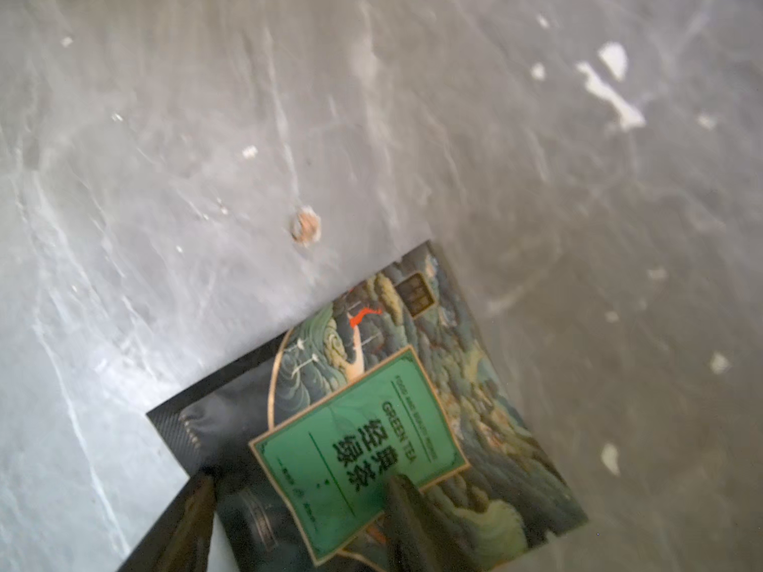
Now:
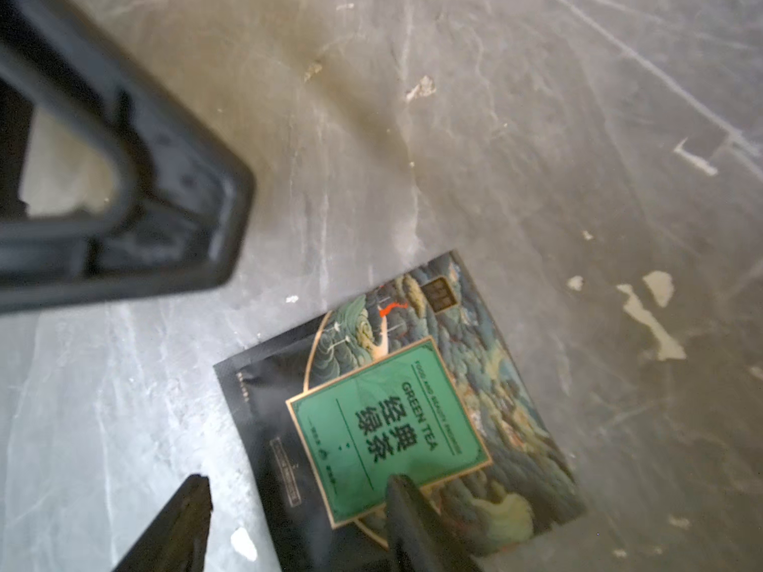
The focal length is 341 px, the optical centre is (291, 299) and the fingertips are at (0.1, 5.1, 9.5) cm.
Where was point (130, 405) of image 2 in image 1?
[80, 317]
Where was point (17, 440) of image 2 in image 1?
out of view
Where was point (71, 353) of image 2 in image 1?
out of view
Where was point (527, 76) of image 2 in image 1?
out of view
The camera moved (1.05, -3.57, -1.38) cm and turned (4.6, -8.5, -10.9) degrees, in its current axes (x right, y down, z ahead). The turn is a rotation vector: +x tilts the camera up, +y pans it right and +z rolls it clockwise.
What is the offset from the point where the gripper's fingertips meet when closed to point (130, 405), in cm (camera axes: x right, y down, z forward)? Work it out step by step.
Match in image 1: (80, 317)
Lens distortion: small
Corrected for the turn = (80, 317) rotated by (-4.6, 8.5, 10.9) degrees = (142, 309)
Shift in y = 309 − 405 = -96 px
Pixels from centre = 309 − 299 = 10 px
Depth = (focal length × move down − pixels from centre × move ahead) / shift = (341 × (-3.57) − 10 × (-1.38)) / (-96) = (-1217.37 − (-13.8)) / (-96) = -1203.57 / (-96) = 12.5 cm
Right of the camera ≈ -6.0 cm
Down from the camera ≈ 3.7 cm
From the fingertips = (right, down, depth) − fingertips = (-6.0, 3.7, 12.5) − (0.1, 5.1, 9.5) = (-6.1, -1.4, 3.0) cm
Is that point where the fingertips would close? no
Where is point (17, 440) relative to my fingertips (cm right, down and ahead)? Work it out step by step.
Match in image 1: out of view, so can't triangulate
Estimated depth ≈ 14.0 cm
Right of the camera ≈ -11.3 cm
Down from the camera ≈ 5.4 cm
From the fingertips = (right, down, depth) − fingertips = (-11.3, 5.4, 14.0) − (0.1, 5.1, 9.5) = (-11.4, 0.3, 4.5) cm
Is that point where the fingertips would close? no
